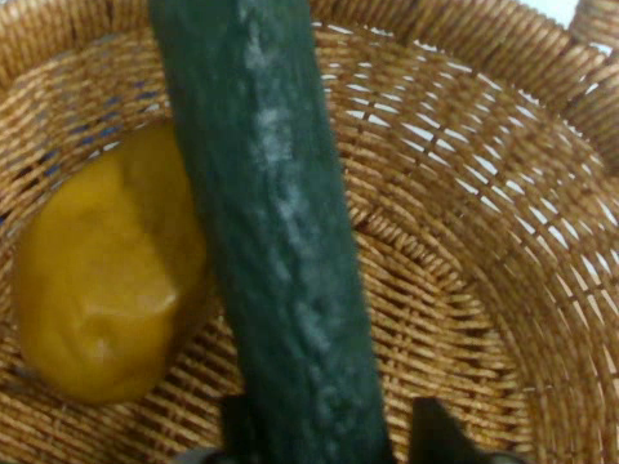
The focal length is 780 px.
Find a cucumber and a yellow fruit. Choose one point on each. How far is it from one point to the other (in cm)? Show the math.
Cucumber: at (253, 130), depth ≈ 16.8 cm
Yellow fruit: at (112, 275), depth ≈ 21.0 cm
Difference across the image ≈ 4.6 cm
Depth difference = 21.0 − 16.8 = 4.2 cm
Straight-line distance = √(difference across the image² + depth difference²) = √(4.6² + 4.2²) = 6.2 cm
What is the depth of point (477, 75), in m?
0.228
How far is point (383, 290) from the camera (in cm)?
26.0
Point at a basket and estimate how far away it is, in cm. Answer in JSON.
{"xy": [473, 108], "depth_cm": 23.6}
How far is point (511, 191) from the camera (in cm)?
24.3
